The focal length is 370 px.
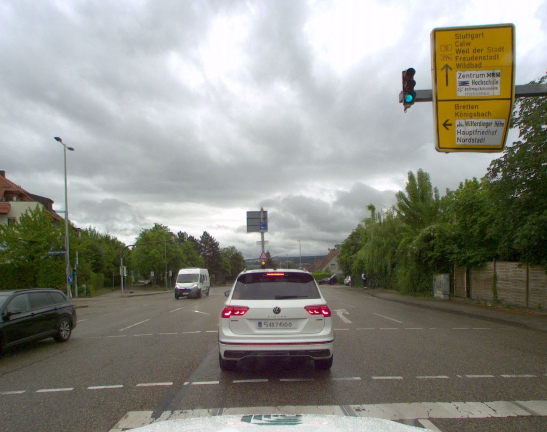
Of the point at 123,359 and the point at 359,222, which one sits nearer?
the point at 123,359

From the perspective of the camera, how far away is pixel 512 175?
14.5 m

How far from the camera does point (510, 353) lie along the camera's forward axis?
7029mm

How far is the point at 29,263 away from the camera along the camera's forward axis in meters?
33.7

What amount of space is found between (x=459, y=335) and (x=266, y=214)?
27.8 m

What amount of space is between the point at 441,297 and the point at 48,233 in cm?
3345

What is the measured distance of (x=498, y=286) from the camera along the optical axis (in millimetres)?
16177

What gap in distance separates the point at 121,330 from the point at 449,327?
32.4ft

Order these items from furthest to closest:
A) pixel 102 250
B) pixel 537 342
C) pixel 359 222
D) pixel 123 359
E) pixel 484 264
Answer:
pixel 102 250 > pixel 359 222 > pixel 484 264 > pixel 537 342 > pixel 123 359

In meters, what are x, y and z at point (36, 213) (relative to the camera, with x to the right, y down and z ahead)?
(-23.22, -0.07, 36.40)

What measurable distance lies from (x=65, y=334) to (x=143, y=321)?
3612 mm

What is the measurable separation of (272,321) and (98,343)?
19.4ft

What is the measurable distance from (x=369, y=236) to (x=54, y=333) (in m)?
35.6

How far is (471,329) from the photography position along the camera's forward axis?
33.1ft

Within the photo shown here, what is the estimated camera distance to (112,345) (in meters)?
8.62

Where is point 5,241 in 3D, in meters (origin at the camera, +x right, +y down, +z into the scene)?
(-23.72, 2.29, 32.56)

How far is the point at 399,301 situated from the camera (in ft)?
69.8

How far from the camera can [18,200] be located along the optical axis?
146 feet

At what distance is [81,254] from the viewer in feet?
120

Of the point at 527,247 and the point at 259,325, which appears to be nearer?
the point at 259,325

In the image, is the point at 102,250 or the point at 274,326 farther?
the point at 102,250

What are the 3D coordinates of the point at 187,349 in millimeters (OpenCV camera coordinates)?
(-1852, 2801, 7579)

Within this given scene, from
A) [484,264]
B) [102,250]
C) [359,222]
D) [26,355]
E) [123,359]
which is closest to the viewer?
[123,359]
